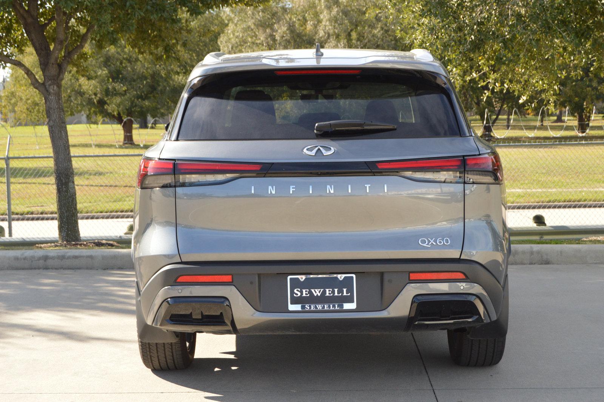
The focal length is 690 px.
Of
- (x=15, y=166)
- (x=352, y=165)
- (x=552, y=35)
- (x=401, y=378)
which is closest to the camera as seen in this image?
(x=352, y=165)

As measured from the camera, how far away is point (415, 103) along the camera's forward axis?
384cm

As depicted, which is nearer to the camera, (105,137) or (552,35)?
(552,35)

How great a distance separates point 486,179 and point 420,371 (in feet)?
4.79

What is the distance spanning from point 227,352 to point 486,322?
199 cm

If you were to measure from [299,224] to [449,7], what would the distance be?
6.73m

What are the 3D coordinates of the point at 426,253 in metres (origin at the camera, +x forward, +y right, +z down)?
(3.54, 0.64, 0.27)

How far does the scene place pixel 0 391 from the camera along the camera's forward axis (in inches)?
165

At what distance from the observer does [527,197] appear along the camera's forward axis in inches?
520

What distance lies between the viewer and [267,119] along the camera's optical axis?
3.75 m

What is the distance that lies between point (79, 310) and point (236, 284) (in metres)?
3.14

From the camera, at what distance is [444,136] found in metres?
3.71

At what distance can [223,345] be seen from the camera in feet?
16.7

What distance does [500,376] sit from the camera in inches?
170

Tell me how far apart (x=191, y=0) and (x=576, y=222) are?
689 centimetres

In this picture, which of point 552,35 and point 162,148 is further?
point 552,35

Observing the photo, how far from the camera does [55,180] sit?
9.11m

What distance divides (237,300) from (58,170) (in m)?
6.29

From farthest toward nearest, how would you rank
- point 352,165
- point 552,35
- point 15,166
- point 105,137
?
point 105,137
point 15,166
point 552,35
point 352,165

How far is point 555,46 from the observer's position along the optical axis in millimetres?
10117

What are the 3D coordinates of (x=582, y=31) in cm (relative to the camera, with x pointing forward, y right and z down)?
(903, 370, -224)

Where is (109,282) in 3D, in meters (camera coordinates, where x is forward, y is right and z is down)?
(7.26, -2.04, 0.87)

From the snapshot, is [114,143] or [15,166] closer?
[15,166]
